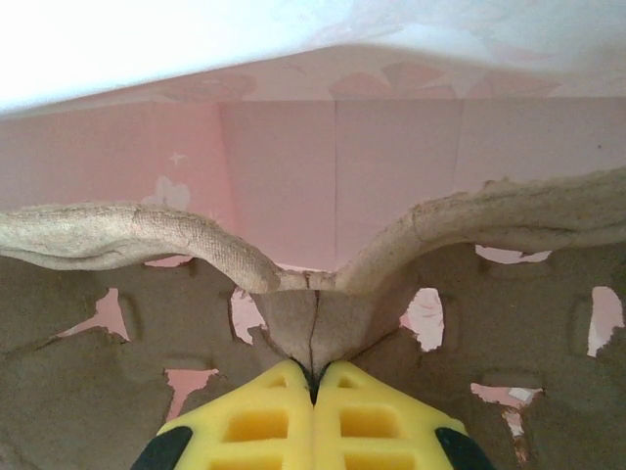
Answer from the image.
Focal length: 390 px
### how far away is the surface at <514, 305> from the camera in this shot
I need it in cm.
Looks like 11.0 centimetres.

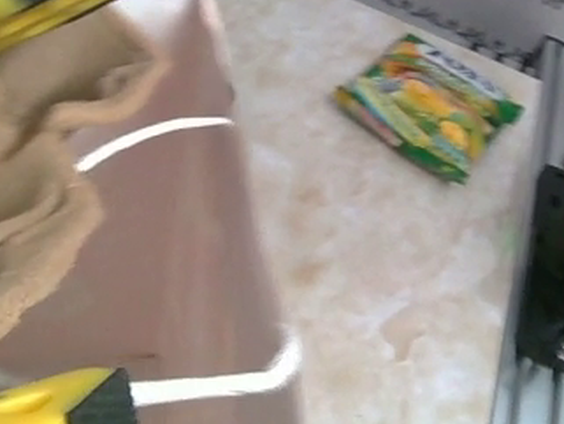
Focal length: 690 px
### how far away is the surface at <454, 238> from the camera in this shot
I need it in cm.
Looks like 54.8 centimetres.

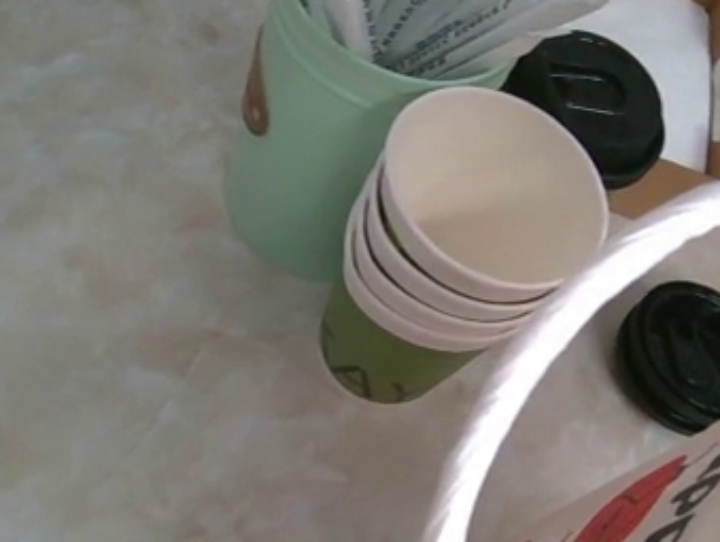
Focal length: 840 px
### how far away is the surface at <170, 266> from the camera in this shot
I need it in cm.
Looks like 43.0 centimetres.

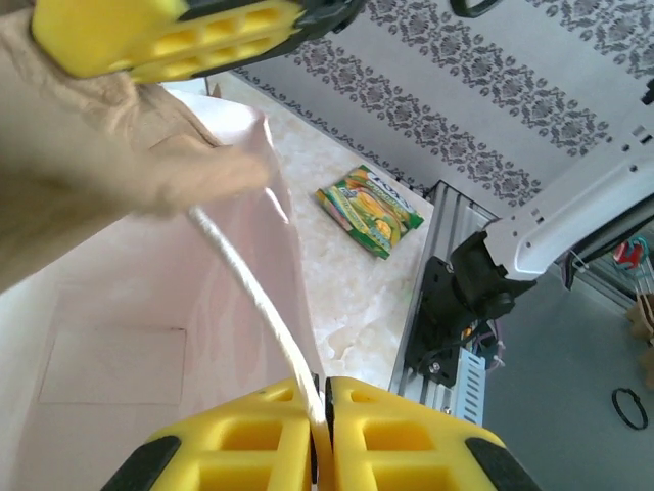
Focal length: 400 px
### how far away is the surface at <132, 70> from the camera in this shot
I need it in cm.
Looks like 10.9 centimetres.

